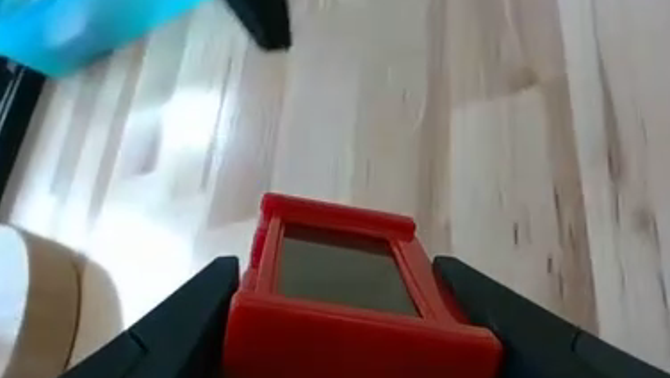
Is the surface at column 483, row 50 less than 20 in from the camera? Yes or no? Yes.
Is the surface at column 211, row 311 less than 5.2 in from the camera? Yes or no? Yes.
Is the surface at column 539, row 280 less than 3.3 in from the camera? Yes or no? No.
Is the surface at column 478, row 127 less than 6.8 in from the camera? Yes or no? No.
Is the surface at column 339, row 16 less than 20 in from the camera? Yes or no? Yes.
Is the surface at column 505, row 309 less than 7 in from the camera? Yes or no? Yes.
